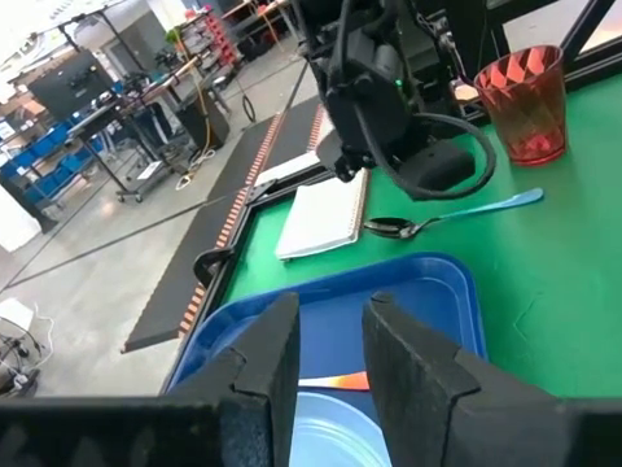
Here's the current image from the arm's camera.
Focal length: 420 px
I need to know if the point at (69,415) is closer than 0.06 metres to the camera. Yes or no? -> yes
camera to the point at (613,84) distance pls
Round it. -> approx. 59 centimetres
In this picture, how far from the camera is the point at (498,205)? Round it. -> approx. 51 centimetres
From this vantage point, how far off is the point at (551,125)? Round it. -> approx. 50 centimetres
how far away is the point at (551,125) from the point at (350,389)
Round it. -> approx. 38 centimetres
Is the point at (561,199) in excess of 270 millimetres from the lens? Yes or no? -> yes
